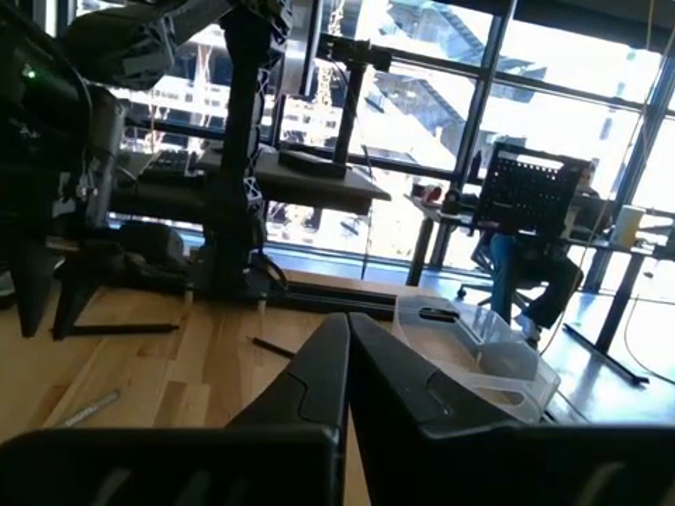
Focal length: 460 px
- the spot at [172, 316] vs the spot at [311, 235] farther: spot at [311, 235]
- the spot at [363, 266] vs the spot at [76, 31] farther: spot at [363, 266]
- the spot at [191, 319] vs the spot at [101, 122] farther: spot at [191, 319]
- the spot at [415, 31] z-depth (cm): 339
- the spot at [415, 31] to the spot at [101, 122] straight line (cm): 352
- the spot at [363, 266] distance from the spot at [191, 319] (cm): 295
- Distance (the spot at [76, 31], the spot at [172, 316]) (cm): 37
